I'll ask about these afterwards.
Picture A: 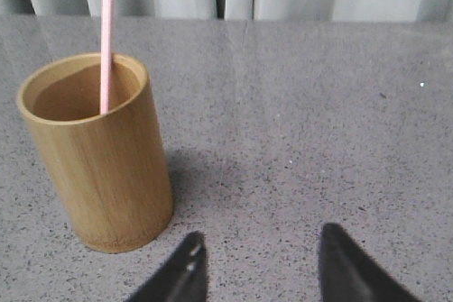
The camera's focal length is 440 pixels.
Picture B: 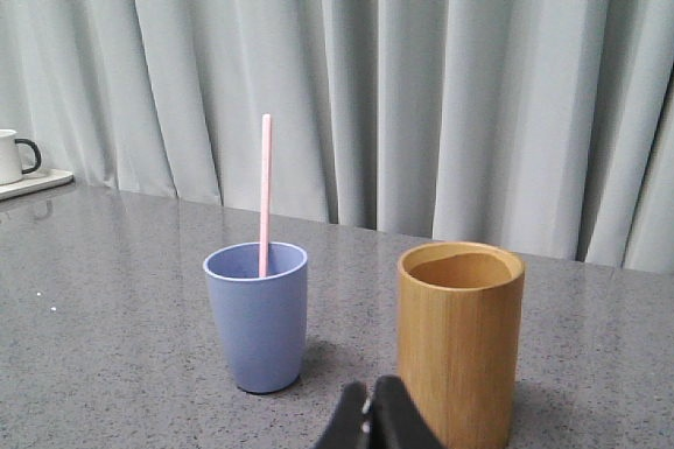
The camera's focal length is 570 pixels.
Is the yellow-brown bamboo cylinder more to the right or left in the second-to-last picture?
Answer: left
